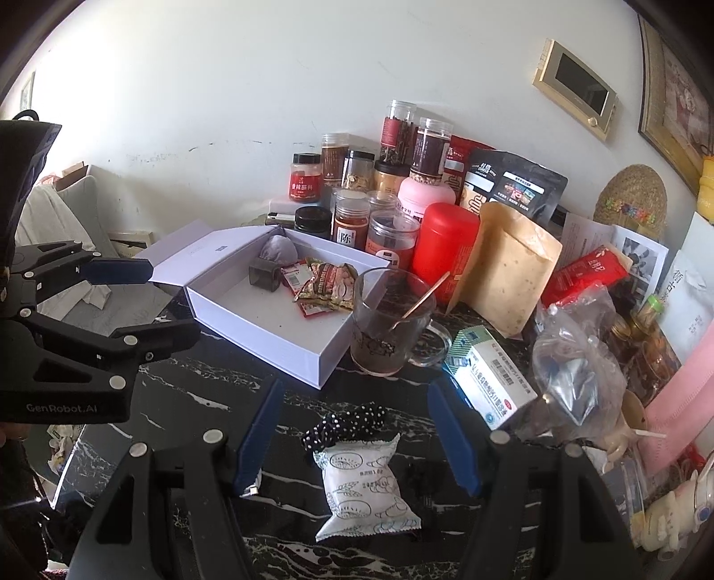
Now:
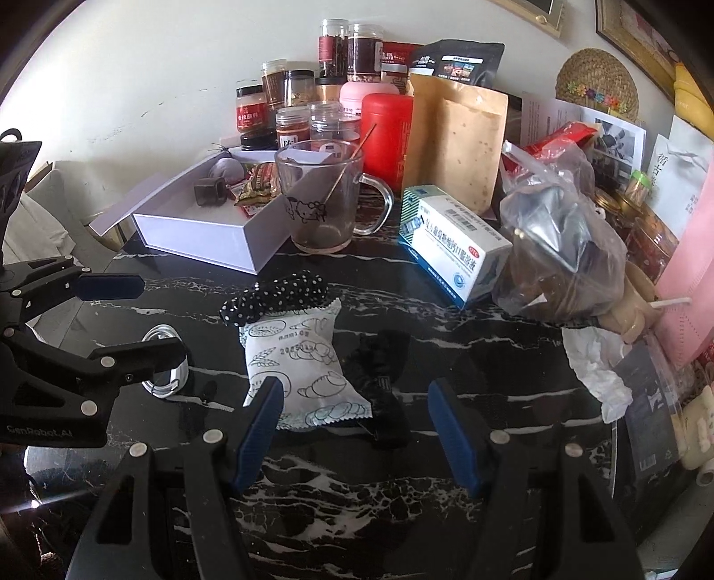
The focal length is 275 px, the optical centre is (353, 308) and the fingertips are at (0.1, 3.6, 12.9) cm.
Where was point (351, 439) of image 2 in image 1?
[399, 536]
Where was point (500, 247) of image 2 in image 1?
[528, 401]
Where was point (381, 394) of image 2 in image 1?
[422, 506]
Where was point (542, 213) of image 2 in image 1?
[567, 378]
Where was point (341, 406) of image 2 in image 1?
[401, 521]
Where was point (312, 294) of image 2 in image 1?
[376, 426]
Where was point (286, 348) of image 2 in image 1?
[367, 483]
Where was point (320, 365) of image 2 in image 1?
[391, 496]
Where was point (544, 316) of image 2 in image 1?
[548, 442]
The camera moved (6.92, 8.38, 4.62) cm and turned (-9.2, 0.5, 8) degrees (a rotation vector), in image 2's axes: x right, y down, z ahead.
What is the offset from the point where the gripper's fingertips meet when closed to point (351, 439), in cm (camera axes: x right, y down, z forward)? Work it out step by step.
In image 1: (399, 536)
Lens distortion: too large to triangulate
Depth: about 17.5 cm
Right of the camera: about -0.2 cm
Down from the camera: about 9.0 cm
From the fingertips = (right, down, depth) - fingertips = (-0.2, 9.0, 17.5) - (0.1, 3.6, 12.9) = (-0.3, 5.4, 4.6) cm
If I closed now, would that point be between the fingertips? no
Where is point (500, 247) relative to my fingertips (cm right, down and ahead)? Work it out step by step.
In image 1: (528, 401)
Lens distortion: too large to triangulate
Depth: about 20.3 cm
Right of the camera: about 12.3 cm
Down from the camera: about -5.2 cm
From the fingertips = (right, down, depth) - fingertips = (12.3, -5.2, 20.3) - (0.1, 3.6, 12.9) = (12.2, -8.8, 7.4) cm
If I closed now, would that point be between the fingertips? no
